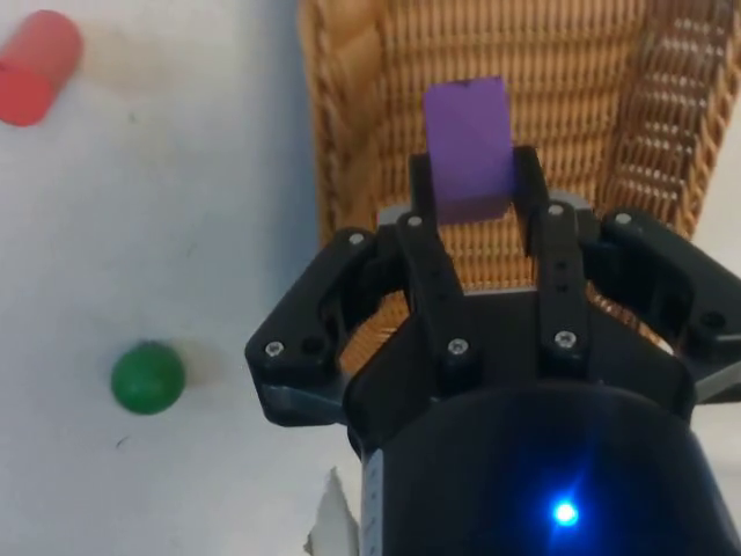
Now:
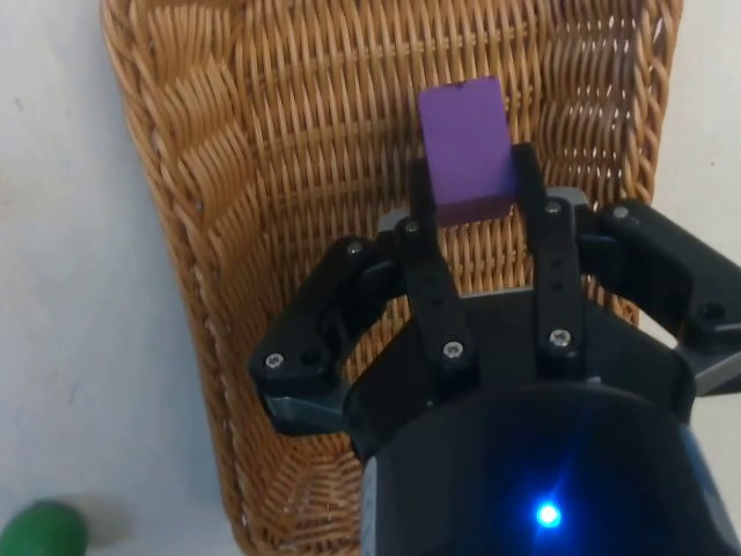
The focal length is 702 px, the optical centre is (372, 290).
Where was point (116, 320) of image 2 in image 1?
[233, 188]
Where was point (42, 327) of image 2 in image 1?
[169, 188]
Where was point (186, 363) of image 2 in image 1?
[288, 233]
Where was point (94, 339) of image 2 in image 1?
[212, 204]
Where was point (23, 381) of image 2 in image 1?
[147, 235]
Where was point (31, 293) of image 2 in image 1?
[164, 157]
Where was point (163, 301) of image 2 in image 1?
[276, 176]
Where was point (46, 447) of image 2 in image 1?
[159, 295]
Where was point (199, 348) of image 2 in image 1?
[321, 218]
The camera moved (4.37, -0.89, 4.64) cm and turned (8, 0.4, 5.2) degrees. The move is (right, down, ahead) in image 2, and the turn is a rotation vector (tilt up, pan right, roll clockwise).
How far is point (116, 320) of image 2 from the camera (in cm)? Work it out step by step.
Match in image 1: (233, 188)
Lens distortion: small
With the camera's turn undone = (233, 188) rotated by (-8, -0.4, -5.2) degrees = (225, 300)
Parallax in x = 225 - 116 = 109 px
Pixels from centre = 225 - 372 = -147 px
Depth = (focal length * move right - pixels from centre * move ahead) / parallax = (702 * 4.37 - (-147) * 4.64) / 109 = (3067.74 - (-682.08)) / 109 = 3749.82 / 109 = 34.4 cm
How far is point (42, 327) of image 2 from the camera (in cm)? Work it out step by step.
Match in image 1: (169, 188)
Lens distortion: small
With the camera's turn undone = (169, 188) rotated by (-8, -0.4, -5.2) degrees = (162, 305)
Parallax in x = 162 - 42 = 120 px
Pixels from centre = 162 - 372 = -210 px
Depth = (focal length * move right - pixels from centre * move ahead) / parallax = (702 * 4.37 - (-210) * 4.64) / 120 = (3067.74 - (-974.4)) / 120 = 4042.14 / 120 = 33.7 cm
